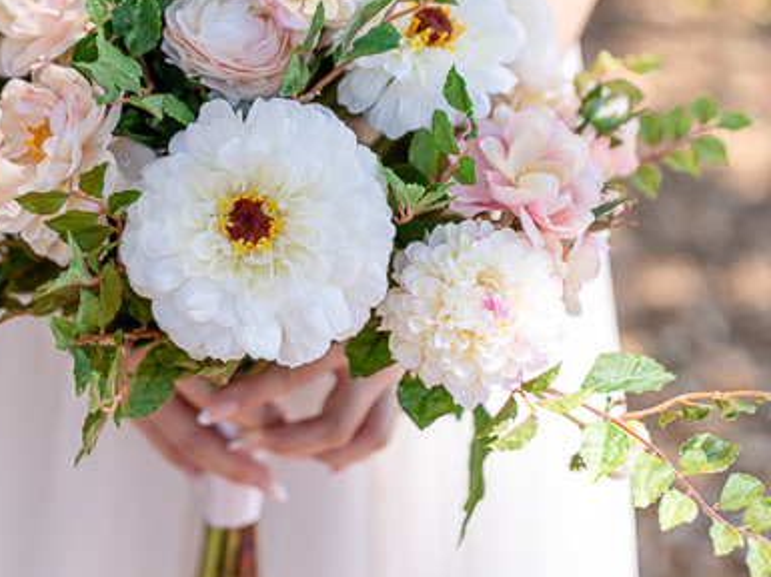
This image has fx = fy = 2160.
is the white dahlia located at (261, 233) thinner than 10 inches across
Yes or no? Yes.
